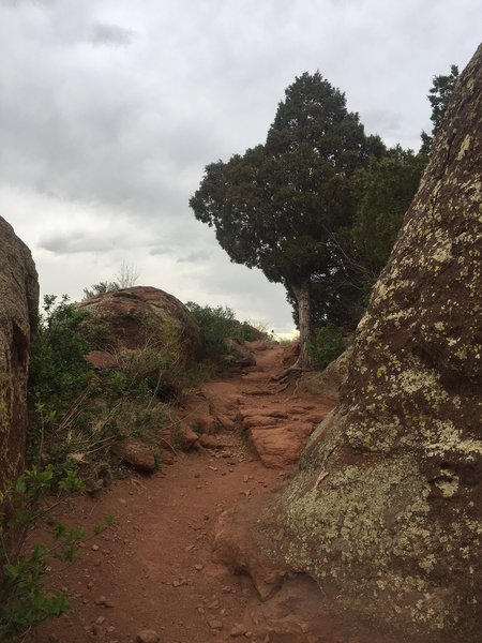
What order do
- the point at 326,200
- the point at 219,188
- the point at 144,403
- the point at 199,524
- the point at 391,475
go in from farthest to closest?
the point at 219,188 > the point at 326,200 > the point at 144,403 > the point at 199,524 > the point at 391,475

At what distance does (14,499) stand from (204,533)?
244cm

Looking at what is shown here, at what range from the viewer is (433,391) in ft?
12.0

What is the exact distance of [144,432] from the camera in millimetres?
6957

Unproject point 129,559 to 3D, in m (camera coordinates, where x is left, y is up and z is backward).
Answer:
(0.94, -2.00, -4.44)

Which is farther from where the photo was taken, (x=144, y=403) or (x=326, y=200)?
(x=326, y=200)

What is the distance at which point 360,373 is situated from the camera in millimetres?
4109

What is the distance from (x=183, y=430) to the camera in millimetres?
7617

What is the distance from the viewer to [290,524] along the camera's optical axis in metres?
4.01

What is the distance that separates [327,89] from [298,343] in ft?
27.9

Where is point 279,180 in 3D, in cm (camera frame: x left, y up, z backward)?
(-112, 414, -1555)

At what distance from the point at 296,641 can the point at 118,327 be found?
8.54 m

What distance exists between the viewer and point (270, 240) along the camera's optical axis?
1599 centimetres

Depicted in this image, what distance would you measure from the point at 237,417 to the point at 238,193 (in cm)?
857

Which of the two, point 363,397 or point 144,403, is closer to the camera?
point 363,397

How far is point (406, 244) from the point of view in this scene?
13.7 feet

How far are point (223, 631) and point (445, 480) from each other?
1.80 m

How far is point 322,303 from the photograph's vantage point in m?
16.6

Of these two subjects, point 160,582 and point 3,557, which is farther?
point 160,582

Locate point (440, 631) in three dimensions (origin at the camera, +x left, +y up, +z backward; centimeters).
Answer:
(-114, -178, -303)

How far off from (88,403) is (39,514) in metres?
3.50

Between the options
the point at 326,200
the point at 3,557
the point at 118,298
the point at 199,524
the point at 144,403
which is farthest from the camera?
the point at 326,200

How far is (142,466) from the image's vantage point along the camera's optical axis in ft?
20.7
